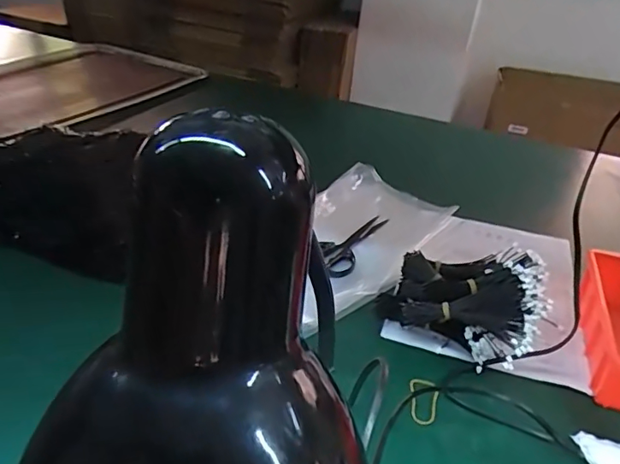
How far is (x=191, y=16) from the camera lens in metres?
1.839

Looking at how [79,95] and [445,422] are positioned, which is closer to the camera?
[445,422]

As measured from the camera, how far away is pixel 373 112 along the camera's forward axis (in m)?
1.170

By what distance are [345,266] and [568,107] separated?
1.445 meters

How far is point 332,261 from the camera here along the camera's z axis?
636 mm

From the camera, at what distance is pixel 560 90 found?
1.711 meters

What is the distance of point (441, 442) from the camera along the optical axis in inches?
17.60

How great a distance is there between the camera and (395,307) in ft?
1.813

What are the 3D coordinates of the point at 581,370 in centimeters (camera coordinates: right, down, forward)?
(27.2, 13.9, 52.0)

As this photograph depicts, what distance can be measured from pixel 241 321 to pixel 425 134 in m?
1.098

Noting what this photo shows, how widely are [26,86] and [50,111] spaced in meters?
0.066

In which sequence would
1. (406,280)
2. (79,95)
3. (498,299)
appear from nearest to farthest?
(498,299), (406,280), (79,95)

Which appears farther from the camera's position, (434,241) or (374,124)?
(374,124)

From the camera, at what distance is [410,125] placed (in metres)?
1.180

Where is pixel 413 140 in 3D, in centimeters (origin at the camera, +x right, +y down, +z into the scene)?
(24.1, -21.3, 120.9)

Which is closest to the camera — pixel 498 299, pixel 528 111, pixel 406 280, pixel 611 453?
pixel 611 453

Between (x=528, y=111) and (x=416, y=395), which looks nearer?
(x=416, y=395)

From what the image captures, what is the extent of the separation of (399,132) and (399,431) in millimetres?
857

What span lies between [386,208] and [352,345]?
0.273 meters

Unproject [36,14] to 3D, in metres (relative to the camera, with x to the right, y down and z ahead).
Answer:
(-1.016, -0.810, 1.935)

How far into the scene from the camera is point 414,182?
4.246ft

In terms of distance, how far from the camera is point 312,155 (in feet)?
4.132

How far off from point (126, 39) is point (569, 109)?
70.78 inches
